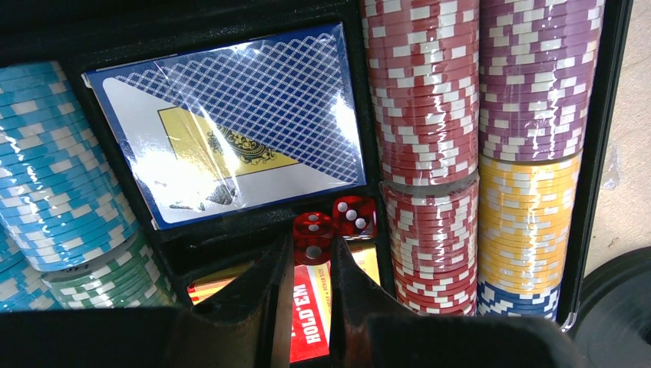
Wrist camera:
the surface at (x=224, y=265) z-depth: 6 inches
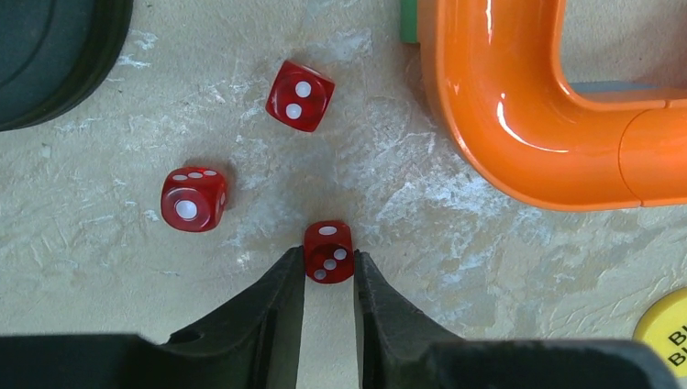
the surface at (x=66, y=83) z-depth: 5 inches
